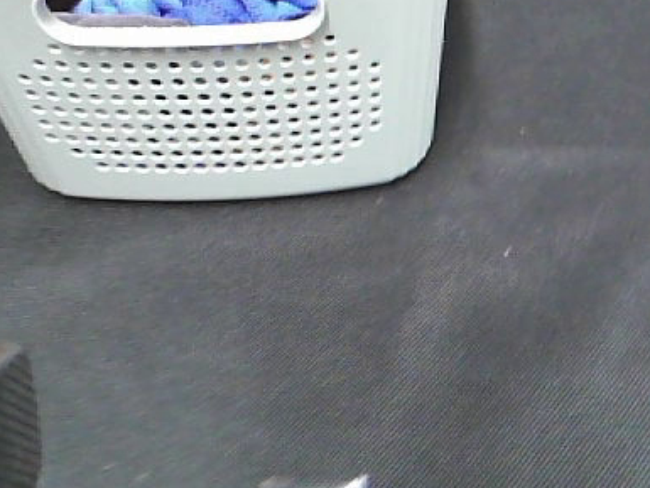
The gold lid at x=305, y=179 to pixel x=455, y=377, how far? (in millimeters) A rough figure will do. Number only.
gold lid not found

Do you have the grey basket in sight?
yes

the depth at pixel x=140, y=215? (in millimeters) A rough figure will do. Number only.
468

